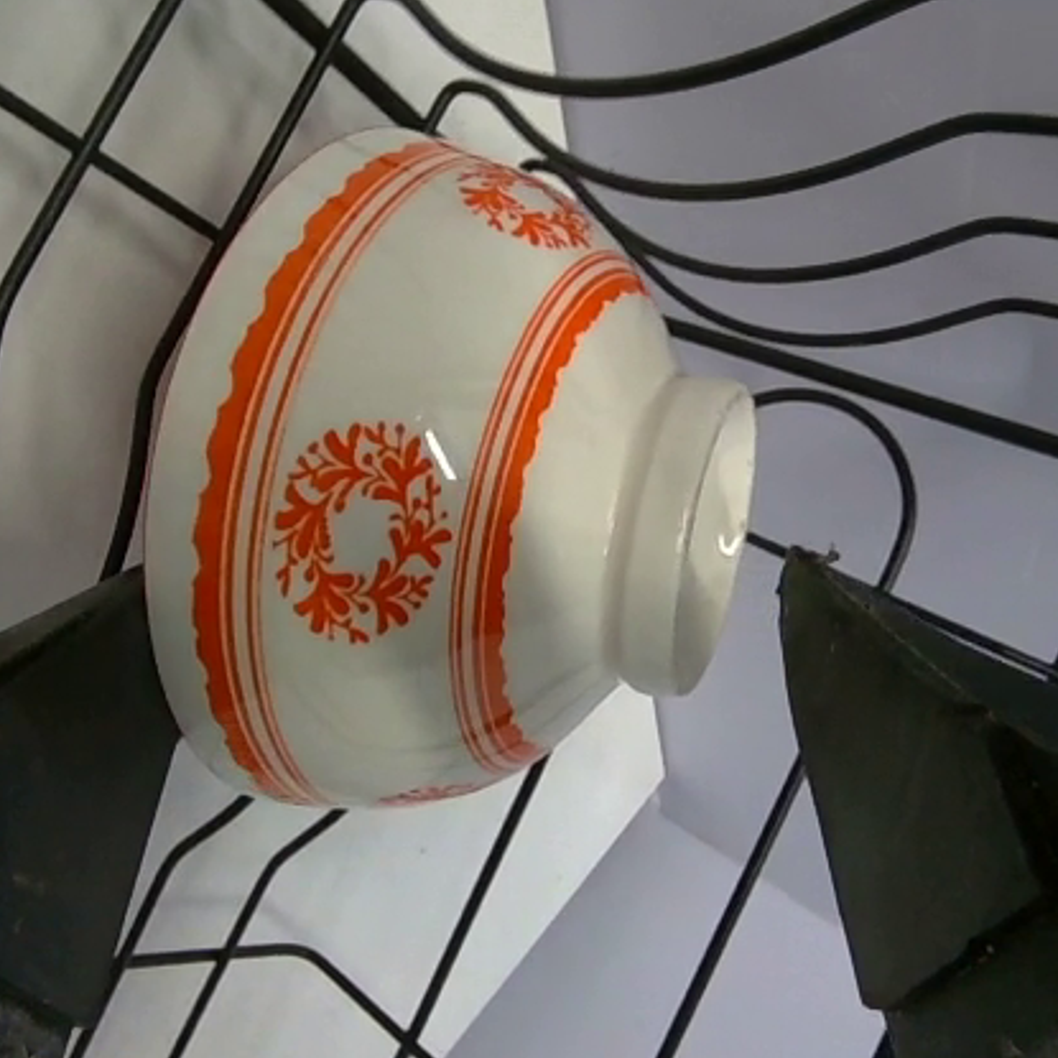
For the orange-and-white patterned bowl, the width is 7 cm.
